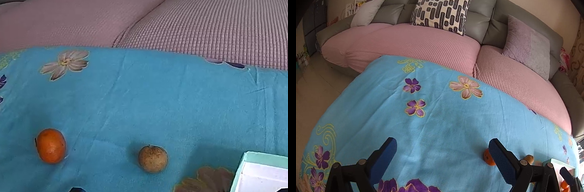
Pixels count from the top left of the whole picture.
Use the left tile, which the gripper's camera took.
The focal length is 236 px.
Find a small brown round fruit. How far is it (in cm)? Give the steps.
Location: (153, 157)
Edges: (137, 157), (167, 161)
Size in the image = √((167 - 137)² + (161 - 157)²) = 30 px
Actual size ≈ 2.7 cm
Distance = focal length × actual size / size in the image = 236 × 2.7 / 30 = 21.2 cm
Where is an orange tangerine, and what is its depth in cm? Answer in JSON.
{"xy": [50, 145], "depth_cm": 20.6}
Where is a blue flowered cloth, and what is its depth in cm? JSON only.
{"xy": [141, 110], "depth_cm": 26.0}
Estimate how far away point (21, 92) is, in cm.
29.4
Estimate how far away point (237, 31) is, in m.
0.394
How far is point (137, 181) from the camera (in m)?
0.203
